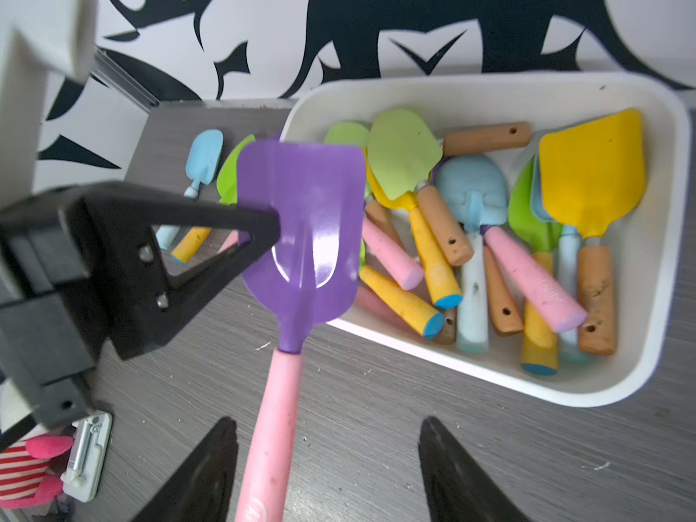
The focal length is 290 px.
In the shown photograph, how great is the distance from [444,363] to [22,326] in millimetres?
238

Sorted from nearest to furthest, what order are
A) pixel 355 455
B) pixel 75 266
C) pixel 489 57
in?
1. pixel 75 266
2. pixel 355 455
3. pixel 489 57

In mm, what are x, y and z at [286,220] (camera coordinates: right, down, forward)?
(-33, -20, 153)

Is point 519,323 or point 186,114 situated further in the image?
point 186,114

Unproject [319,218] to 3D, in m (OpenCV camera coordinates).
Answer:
(-0.015, -0.021, 0.150)

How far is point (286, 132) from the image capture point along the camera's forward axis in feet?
1.136

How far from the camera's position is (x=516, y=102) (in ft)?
0.933

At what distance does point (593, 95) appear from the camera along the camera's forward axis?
259 mm

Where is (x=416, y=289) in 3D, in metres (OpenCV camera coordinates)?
(0.066, 0.026, 0.291)

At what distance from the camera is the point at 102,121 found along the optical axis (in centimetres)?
55.5

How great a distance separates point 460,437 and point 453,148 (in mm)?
267

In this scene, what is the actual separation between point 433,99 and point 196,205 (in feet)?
0.909

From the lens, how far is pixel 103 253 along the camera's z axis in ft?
0.337

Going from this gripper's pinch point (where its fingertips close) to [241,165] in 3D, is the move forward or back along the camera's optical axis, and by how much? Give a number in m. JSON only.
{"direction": "forward", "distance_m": 0.053}

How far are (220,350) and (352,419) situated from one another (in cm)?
20.4

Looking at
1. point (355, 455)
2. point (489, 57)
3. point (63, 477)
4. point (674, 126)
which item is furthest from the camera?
point (63, 477)

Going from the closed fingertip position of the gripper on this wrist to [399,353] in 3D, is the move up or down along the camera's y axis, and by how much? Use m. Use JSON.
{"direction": "down", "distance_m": 0.042}

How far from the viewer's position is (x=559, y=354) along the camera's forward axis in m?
0.246

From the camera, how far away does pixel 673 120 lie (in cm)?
22.5

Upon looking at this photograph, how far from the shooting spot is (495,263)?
0.910 feet

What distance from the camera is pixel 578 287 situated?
9.77 inches

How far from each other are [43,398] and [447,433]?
0.127 metres

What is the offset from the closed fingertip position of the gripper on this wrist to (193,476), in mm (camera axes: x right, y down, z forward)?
(-29, -8, -34)

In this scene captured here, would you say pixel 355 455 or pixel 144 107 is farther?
pixel 144 107

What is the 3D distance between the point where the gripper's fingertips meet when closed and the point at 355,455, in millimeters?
257

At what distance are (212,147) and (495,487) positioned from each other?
0.527 metres

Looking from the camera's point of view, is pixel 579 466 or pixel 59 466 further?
pixel 59 466
